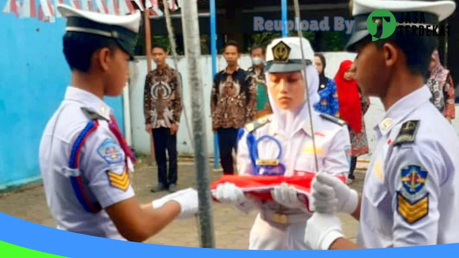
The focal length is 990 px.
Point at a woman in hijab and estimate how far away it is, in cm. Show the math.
Position in the image: (286, 148)
Edge pixels: (271, 248), (303, 38)
Size in pixels = √((303 - 271)² + (248 - 38)²) = 212 px
True size ≈ 78.6 cm
Depth = focal length × true size / size in pixels = 990 × 78.6 / 212 = 367.0 cm
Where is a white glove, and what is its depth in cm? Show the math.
Position in the image: (183, 201)
Edge pixels: (153, 200), (198, 203)
Size in pixels = √((198 - 153)² + (203 - 200)²) = 45 px
True size ≈ 15.5 cm
Depth = focal length × true size / size in pixels = 990 × 15.5 / 45 = 341.0 cm
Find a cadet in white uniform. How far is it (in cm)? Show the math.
Position in the image: (98, 138)
Edge pixels: (85, 12), (110, 238)
Size in pixels = √((110 - 85)² + (238 - 12)²) = 227 px
True size ≈ 75.1 cm
Depth = focal length × true size / size in pixels = 990 × 75.1 / 227 = 327.5 cm
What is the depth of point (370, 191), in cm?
303.4
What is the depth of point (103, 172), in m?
3.144
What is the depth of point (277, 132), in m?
3.715
